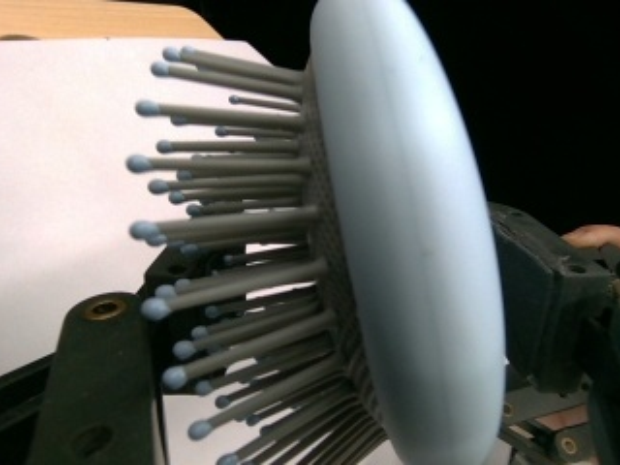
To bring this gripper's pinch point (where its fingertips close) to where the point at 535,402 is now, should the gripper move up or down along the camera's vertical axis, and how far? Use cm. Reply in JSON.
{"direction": "down", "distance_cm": 6.0}

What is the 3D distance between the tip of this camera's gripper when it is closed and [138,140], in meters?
0.279

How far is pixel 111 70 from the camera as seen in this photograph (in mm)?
369

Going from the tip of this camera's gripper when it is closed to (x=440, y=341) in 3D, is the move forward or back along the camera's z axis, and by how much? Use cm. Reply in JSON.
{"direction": "back", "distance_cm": 5.7}

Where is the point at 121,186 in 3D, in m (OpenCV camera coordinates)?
(-0.132, -0.032, 0.300)

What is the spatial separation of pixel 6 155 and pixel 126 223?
0.269ft

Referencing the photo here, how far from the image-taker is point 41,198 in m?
0.266

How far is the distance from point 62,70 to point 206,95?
0.397ft

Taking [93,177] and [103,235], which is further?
[93,177]

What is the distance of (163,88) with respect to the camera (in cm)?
39.0

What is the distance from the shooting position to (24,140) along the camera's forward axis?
28.5 cm

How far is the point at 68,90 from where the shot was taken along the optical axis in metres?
0.331

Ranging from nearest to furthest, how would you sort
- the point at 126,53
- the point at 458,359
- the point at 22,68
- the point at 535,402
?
the point at 458,359 → the point at 535,402 → the point at 22,68 → the point at 126,53

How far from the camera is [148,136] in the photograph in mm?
342

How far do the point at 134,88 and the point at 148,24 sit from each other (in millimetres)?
154

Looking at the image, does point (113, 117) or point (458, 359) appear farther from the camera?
point (113, 117)

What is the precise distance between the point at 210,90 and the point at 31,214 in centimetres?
22.2

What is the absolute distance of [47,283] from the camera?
0.775 ft

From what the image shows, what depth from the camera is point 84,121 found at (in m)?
0.320

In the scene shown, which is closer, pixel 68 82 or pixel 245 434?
pixel 245 434

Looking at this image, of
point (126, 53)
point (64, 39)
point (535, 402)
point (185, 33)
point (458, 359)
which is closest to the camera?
point (458, 359)

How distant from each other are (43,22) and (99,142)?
6.89 inches

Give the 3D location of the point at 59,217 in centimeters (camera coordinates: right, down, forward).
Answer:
(-15.3, -0.9, 26.4)

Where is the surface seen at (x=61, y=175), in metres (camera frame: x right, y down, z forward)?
(-0.163, -0.038, 0.282)

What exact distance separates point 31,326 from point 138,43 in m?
0.301

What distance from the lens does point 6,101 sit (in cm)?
29.6

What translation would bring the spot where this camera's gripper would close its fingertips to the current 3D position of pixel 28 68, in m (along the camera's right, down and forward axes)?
(-0.226, -0.125, 0.212)
